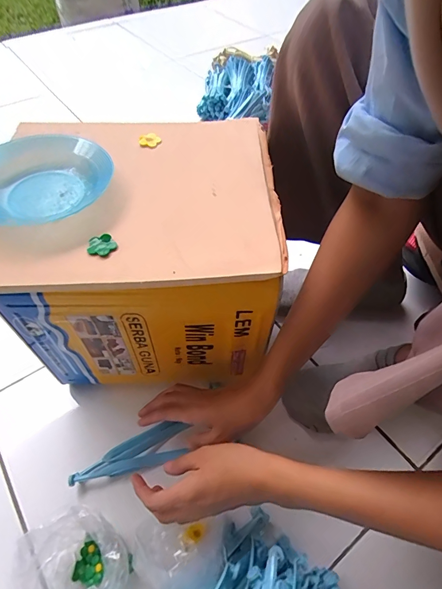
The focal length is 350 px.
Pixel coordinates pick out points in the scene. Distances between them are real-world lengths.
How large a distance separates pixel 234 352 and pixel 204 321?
0.070m

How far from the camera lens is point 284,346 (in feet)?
1.155

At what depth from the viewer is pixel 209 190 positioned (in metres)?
0.340

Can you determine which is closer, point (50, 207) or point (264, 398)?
point (50, 207)

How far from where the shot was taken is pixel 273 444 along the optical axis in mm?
441

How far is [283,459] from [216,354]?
0.446 feet

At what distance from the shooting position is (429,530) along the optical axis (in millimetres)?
232

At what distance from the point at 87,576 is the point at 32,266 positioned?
31.3cm

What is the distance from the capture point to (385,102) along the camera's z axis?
0.245m

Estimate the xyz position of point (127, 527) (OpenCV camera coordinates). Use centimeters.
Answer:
(-10.3, 25.6, 38.7)

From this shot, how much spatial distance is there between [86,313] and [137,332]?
56mm

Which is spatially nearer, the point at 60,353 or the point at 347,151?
the point at 347,151

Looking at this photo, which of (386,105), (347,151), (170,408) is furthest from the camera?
(170,408)

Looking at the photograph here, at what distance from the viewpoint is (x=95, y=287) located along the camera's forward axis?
278 mm

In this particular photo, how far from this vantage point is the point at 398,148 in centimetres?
25.4

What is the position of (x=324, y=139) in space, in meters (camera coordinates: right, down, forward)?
(0.108, -0.163, 0.369)

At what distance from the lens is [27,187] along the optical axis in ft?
1.076

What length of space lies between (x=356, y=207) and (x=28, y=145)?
0.314 meters

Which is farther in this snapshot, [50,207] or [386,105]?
[50,207]

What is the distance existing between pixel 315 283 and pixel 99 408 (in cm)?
38.9

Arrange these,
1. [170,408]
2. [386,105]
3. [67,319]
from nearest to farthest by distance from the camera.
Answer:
[386,105]
[67,319]
[170,408]

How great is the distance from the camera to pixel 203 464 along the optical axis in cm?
31.3

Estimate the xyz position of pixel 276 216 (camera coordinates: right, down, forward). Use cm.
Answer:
(5.0, -7.1, 31.9)
